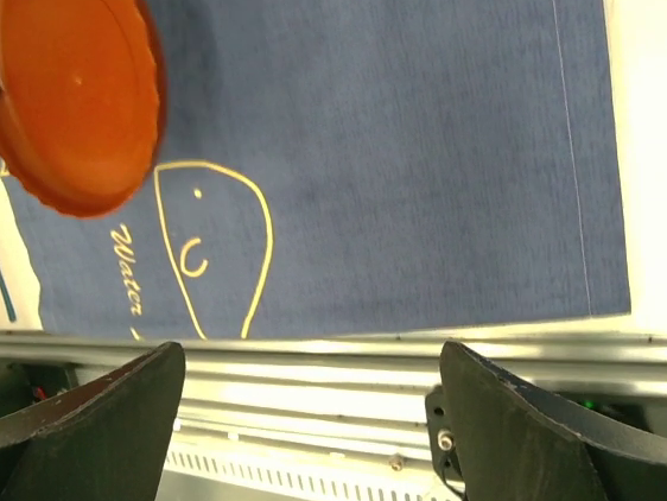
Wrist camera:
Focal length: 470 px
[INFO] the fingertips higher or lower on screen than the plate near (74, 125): lower
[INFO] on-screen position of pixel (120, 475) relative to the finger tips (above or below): below
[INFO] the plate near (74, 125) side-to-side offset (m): left: 0.158
